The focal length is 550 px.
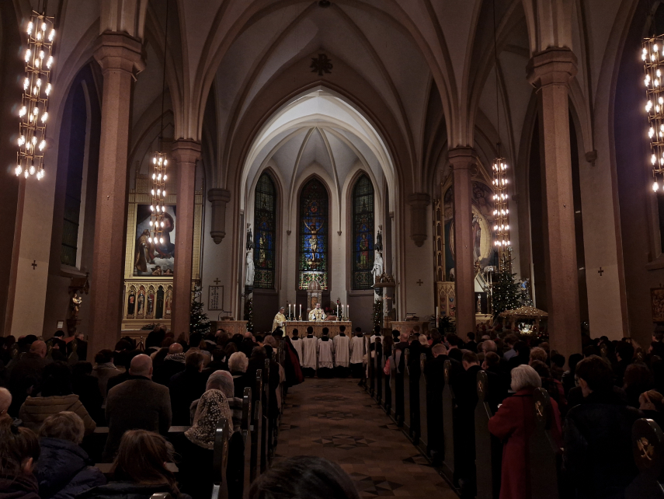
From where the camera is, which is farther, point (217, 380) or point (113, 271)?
point (113, 271)

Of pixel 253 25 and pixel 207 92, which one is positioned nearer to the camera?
pixel 207 92

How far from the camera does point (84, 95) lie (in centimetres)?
1614

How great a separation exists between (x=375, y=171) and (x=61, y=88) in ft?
53.2

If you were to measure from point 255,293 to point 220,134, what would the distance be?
9.62 meters

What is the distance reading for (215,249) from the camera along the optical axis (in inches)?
826

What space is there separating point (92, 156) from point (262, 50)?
669 cm

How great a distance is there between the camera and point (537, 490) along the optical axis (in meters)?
3.33

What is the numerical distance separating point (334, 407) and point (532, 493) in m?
6.95

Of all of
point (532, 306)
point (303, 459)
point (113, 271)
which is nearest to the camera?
point (303, 459)

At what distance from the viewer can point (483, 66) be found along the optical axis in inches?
573

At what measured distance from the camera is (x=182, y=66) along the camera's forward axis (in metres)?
14.3

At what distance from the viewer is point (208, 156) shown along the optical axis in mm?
20766

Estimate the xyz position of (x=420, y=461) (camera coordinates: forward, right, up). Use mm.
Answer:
(6348, 1015, -2425)

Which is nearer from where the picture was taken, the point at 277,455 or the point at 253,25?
the point at 277,455

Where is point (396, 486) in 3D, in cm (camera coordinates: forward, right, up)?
(537, 63, -230)

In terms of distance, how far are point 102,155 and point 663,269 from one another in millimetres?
11241

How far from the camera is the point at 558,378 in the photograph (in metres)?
5.66

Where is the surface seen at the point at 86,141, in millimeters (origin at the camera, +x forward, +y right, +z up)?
(16312, -7227, 3168)

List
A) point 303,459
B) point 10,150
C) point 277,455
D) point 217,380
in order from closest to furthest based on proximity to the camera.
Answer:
point 303,459
point 217,380
point 277,455
point 10,150

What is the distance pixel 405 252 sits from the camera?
68.8ft

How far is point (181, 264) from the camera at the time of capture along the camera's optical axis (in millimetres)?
13258

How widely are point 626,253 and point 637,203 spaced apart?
1213mm
